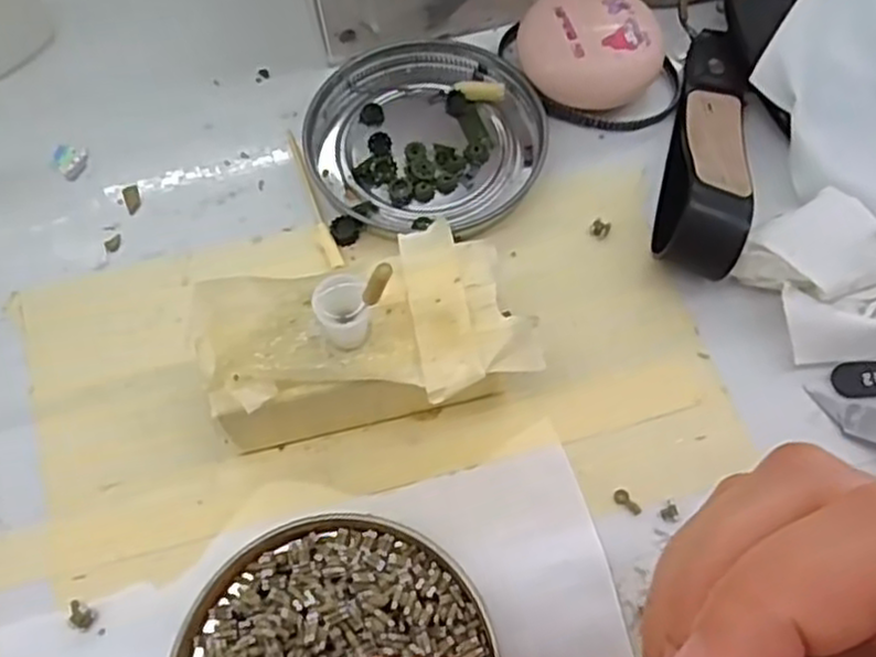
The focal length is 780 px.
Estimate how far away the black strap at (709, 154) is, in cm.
25.2
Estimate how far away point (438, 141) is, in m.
0.262
